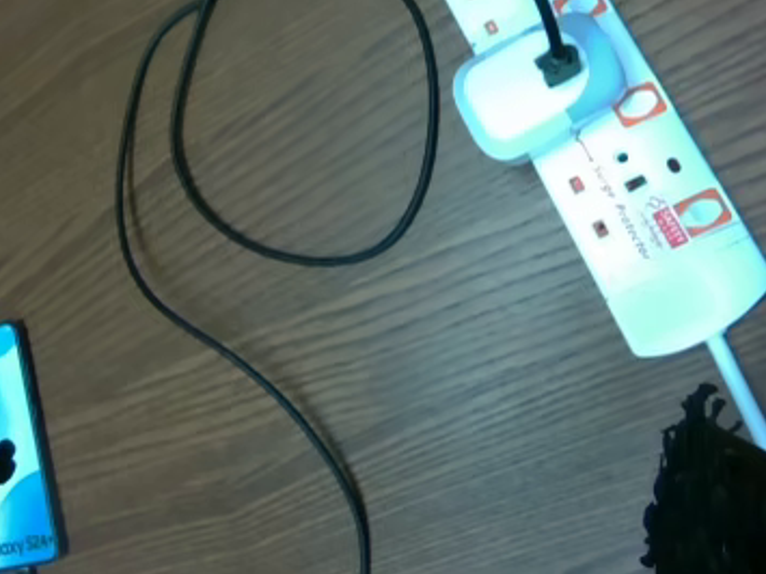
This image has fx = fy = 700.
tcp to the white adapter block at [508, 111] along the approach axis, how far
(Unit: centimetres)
Close to 22 cm.
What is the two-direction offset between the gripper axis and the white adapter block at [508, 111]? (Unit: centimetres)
It's 8 cm right and 2 cm down in the gripper's frame.
